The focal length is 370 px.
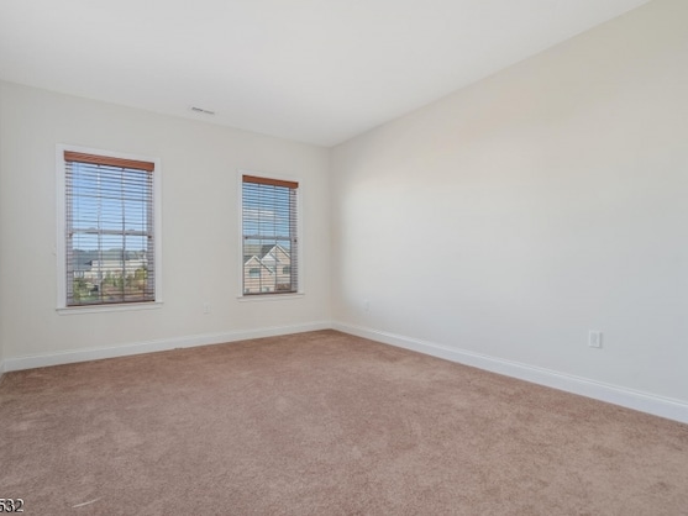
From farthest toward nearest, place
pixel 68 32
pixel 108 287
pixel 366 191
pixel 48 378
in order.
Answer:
pixel 366 191
pixel 108 287
pixel 48 378
pixel 68 32

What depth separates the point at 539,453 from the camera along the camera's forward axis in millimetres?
1931

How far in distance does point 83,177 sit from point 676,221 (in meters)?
5.09

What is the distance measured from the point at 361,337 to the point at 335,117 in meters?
2.79

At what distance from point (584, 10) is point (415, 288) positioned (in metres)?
2.76

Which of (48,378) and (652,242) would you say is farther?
(48,378)

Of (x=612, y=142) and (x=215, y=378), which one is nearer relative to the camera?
(x=612, y=142)

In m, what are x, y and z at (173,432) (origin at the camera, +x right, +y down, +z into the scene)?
(-1.03, 1.06, 2.25)

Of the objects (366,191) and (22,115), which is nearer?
(22,115)

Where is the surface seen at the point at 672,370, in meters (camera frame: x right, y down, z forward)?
(2.10, 0.72, 2.31)

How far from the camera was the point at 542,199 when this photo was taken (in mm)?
2987

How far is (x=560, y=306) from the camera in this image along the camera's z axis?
2.87m

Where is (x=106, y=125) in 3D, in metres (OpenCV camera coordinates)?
(-2.49, -1.40, 3.94)

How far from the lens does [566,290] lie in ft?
9.30

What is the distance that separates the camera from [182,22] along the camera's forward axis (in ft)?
8.69

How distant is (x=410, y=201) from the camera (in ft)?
13.8

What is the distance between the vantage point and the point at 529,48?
292 cm

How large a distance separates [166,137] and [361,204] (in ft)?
8.09

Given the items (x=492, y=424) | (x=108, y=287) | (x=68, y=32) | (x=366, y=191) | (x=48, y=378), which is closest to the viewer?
(x=492, y=424)

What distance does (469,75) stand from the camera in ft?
11.0

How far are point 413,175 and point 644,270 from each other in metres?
2.37

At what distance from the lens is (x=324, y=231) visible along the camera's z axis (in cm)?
551

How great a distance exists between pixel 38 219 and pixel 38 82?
1.28 metres
